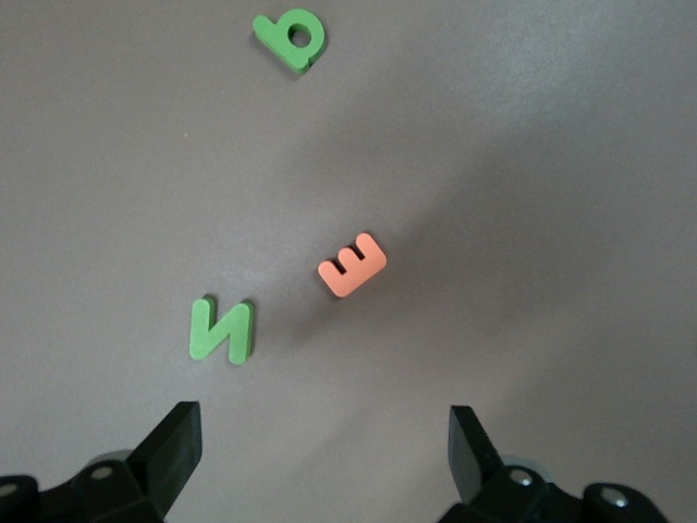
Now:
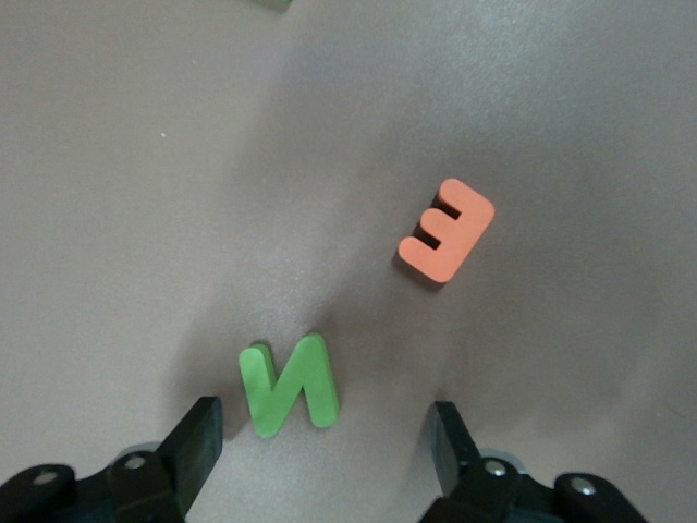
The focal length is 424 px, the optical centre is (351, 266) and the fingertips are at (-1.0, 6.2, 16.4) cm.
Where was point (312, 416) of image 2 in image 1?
[230, 354]
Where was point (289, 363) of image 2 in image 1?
[225, 316]
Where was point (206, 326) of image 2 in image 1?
[177, 274]
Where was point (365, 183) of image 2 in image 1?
[312, 215]
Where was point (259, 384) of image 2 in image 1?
[202, 324]
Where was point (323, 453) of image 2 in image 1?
[231, 380]
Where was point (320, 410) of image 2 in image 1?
[236, 352]
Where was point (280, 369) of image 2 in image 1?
[218, 319]
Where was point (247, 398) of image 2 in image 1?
[191, 330]
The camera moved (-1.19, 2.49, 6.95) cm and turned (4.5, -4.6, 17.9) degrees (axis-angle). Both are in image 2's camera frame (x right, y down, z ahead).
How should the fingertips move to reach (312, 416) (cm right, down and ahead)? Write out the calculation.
Same point in image 1: (230, 354)
Lens distortion: small, but there's too little parallax to triangulate reliably
Depth by eye: about 14.5 cm
Right of the camera = (x - centre x) * depth / focal length = (312 - 351) * 14.5 / 424 = -1.3 cm
Down from the camera = (y - centre y) * depth / focal length = (416 - 266) * 14.5 / 424 = 5.1 cm
From the fingertips = (right, down, depth) - fingertips = (-1.3, 5.1, 14.5) - (-1.0, 6.2, 16.4) = (-0.3, -1.1, -1.9) cm
Between the fingers? maybe
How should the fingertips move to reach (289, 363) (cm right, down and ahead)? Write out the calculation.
Same point in image 1: (225, 316)
Lens distortion: small, but there's too little parallax to triangulate reliably
Depth by eye: about 14.5 cm
Right of the camera = (x - centre x) * depth / focal length = (289 - 351) * 14.5 / 424 = -2.1 cm
Down from the camera = (y - centre y) * depth / focal length = (363 - 266) * 14.5 / 424 = 3.3 cm
From the fingertips = (right, down, depth) - fingertips = (-2.1, 3.3, 14.5) - (-1.0, 6.2, 16.4) = (-1.1, -2.9, -1.9) cm
Between the fingers? no
